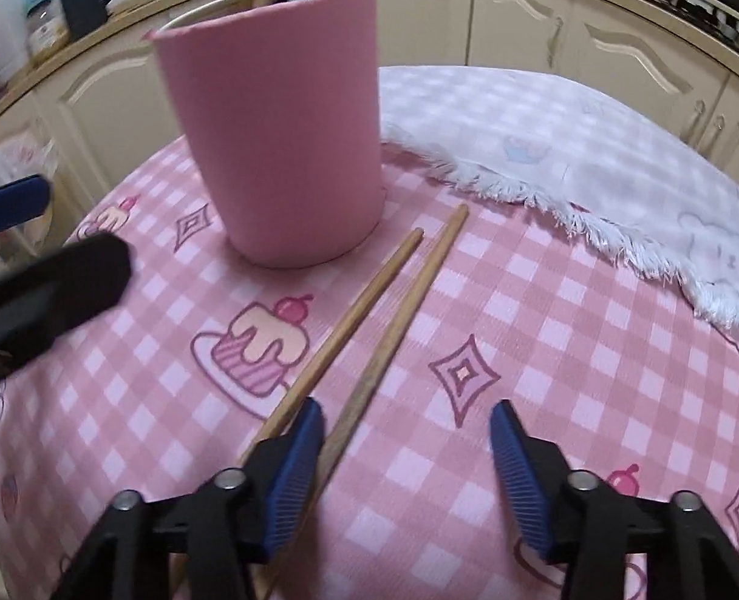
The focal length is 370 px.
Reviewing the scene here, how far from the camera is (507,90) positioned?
9.63 inches

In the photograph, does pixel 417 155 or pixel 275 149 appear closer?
pixel 275 149

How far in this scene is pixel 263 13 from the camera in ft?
0.243

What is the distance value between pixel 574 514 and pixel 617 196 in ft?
0.587

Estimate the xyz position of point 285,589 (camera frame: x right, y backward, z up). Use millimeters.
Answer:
(-30, -92, -92)

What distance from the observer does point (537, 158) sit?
0.623ft

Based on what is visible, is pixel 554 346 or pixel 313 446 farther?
pixel 554 346

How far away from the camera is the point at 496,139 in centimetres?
20.2

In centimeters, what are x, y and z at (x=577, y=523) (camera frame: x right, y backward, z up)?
(4.3, -5.9, -4.7)

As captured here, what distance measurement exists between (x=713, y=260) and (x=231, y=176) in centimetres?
24.1

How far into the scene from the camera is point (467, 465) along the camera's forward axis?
11.1cm

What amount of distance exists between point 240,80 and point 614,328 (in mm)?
164

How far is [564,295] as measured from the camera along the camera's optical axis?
143 millimetres

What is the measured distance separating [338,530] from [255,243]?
11.5cm

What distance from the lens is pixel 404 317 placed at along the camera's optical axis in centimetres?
14.0

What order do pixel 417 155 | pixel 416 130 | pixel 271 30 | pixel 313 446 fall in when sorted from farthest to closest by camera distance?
pixel 416 130
pixel 417 155
pixel 313 446
pixel 271 30

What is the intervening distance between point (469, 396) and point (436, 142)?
0.145 metres

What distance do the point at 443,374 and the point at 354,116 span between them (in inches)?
3.79

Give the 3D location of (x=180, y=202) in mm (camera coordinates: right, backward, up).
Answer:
(-113, -198, 58)

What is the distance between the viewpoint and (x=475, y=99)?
23.5cm

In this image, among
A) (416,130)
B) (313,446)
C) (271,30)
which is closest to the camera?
(271,30)

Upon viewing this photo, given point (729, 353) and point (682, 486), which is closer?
point (682, 486)

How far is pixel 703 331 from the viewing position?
0.409ft
